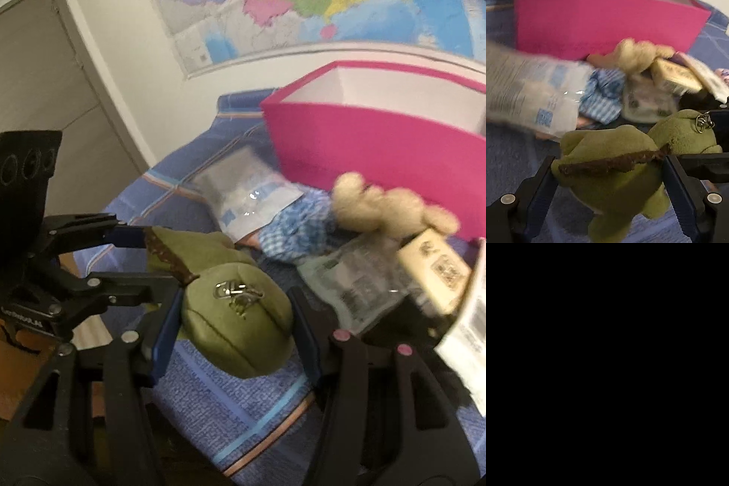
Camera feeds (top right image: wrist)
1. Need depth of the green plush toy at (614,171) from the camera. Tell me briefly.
Approximately 100 millimeters.
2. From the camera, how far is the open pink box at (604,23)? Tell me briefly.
Close to 220 millimeters.
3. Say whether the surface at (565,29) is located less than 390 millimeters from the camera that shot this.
yep
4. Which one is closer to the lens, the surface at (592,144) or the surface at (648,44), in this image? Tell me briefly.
The closer one is the surface at (592,144).
